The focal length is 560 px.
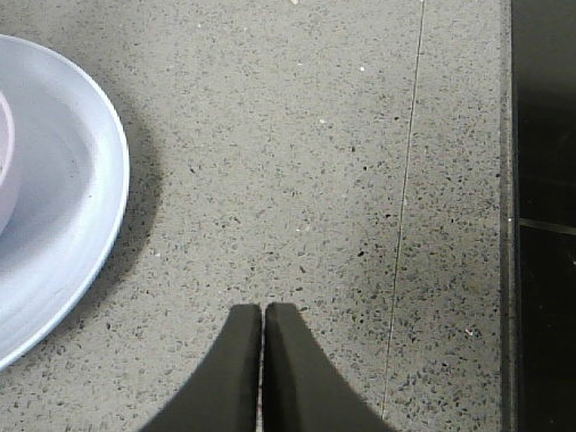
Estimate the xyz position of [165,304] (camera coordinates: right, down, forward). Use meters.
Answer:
(-0.062, 0.045, 0.283)

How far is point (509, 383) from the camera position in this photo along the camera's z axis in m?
0.273

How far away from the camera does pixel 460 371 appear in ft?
0.906

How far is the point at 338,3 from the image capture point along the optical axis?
0.407 m

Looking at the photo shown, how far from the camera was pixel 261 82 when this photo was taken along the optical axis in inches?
14.33

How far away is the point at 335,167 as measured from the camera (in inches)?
13.12

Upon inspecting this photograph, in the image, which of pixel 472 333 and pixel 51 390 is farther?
pixel 472 333

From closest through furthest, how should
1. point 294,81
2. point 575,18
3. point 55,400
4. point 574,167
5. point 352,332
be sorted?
point 55,400 < point 352,332 < point 574,167 < point 294,81 < point 575,18

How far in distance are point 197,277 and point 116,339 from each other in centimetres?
5.0

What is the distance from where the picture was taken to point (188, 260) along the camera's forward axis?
29.6 centimetres

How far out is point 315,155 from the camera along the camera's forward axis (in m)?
0.337

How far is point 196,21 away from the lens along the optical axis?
39.0 cm

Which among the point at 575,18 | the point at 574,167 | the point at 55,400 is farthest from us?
the point at 575,18

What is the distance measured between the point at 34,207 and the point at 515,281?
0.259 meters

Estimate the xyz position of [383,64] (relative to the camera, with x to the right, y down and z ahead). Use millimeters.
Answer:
(64, -103, 378)

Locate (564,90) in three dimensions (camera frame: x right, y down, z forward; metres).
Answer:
(0.176, -0.081, 0.367)

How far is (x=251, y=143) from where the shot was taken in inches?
13.31

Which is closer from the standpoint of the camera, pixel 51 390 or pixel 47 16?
pixel 51 390

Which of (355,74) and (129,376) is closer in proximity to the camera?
(129,376)

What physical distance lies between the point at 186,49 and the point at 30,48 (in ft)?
0.324

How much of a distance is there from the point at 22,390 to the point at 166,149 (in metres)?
0.151

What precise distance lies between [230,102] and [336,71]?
7.6 centimetres

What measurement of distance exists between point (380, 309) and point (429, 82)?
0.166 m
